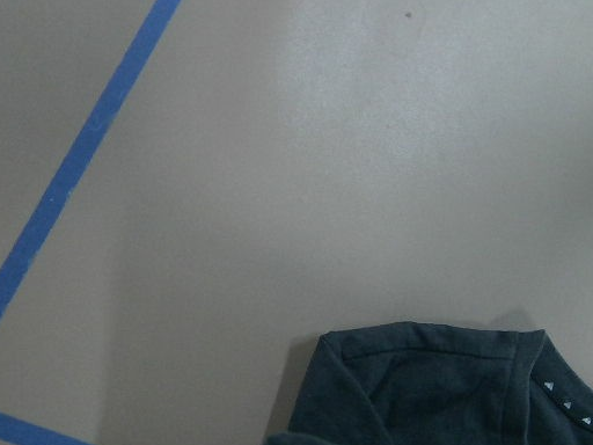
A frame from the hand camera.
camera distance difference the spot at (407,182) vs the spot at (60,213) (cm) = 7.5
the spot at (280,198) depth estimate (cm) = 28.2
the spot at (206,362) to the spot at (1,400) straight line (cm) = 8.9
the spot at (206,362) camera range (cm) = 26.0
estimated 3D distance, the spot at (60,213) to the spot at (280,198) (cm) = 10.7
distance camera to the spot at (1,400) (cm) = 22.5
